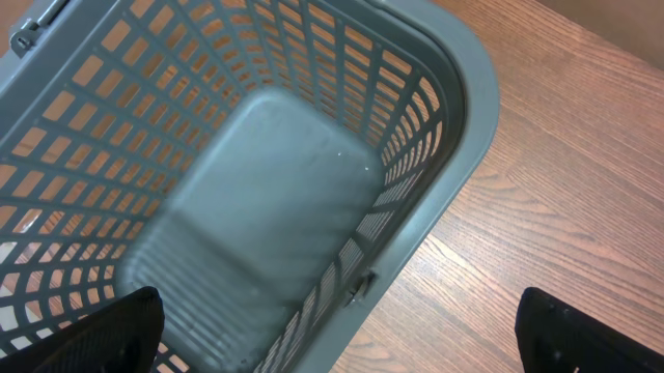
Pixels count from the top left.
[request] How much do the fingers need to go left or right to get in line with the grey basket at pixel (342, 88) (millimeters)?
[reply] Right: 10 mm
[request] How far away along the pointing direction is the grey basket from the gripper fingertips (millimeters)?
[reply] 295 mm
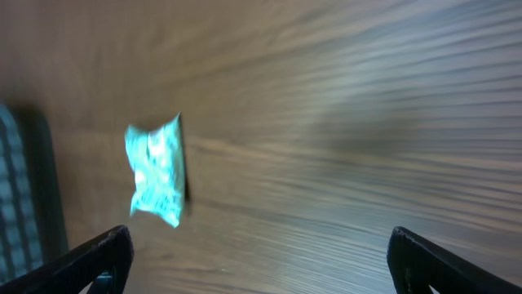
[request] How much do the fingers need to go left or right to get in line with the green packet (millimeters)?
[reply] Left: 118 mm
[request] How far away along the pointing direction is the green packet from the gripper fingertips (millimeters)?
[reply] 198 mm
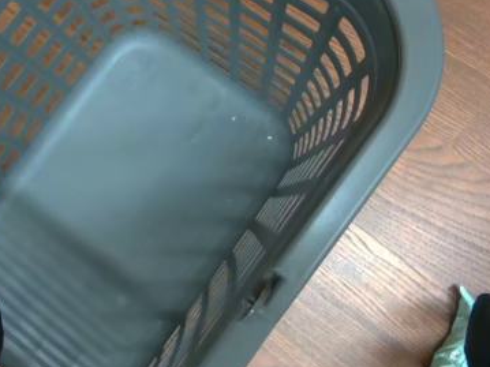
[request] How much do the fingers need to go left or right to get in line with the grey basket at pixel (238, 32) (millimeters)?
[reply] Right: 10 mm
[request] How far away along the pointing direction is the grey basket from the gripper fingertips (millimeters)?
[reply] 294 mm
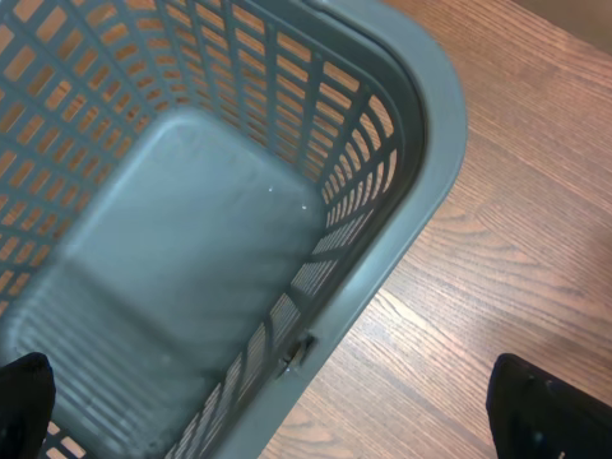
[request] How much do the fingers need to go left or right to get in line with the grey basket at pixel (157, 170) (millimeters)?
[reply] Left: 121 mm
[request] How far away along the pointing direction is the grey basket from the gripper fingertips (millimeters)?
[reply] 385 mm
